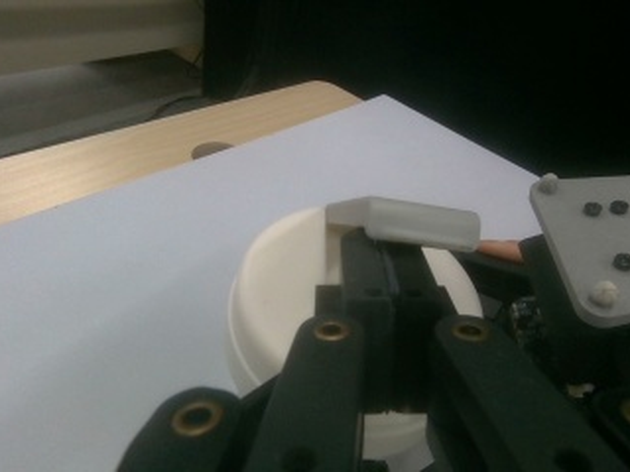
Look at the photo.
Straight-line distance, the container @ column 274, row 284 to the surface at column 160, row 140 in centimetres? -> 34.4
Does the gap between the lens and the surface at column 148, row 262 exceed 40cm? -> No.
Tell me the distance between the camera and the container @ column 274, row 284. Answer in centimetres. -> 12.0
What's the distance to the surface at column 85, row 40 from the camera position in centimetres? -> 137.9
